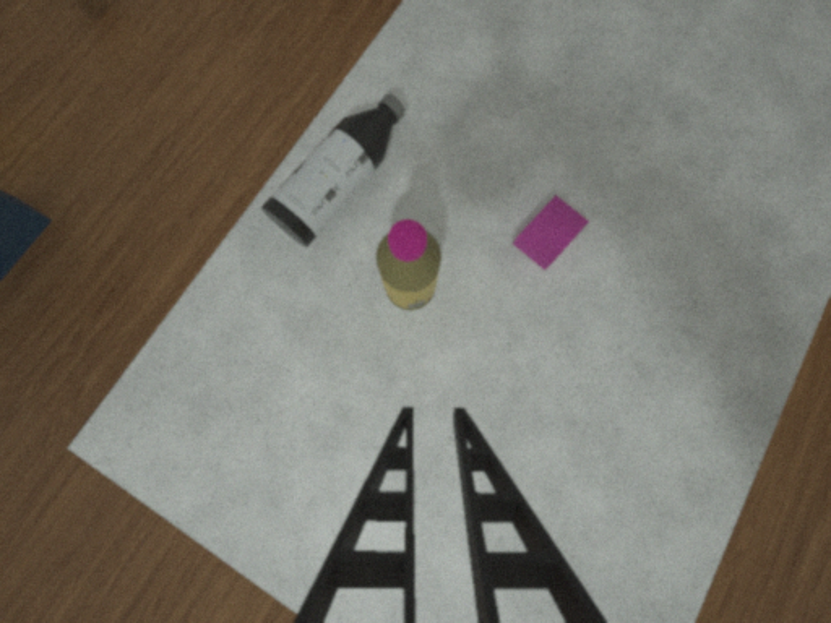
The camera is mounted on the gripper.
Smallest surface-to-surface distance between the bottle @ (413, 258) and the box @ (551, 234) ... 0.10 meters
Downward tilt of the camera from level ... 79 degrees
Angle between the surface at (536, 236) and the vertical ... 90 degrees
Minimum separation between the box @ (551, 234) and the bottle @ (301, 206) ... 0.17 meters
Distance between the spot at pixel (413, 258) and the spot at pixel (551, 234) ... 0.19 meters
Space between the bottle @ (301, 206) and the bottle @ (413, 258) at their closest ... 0.08 meters
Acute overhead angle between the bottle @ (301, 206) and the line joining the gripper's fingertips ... 53 degrees
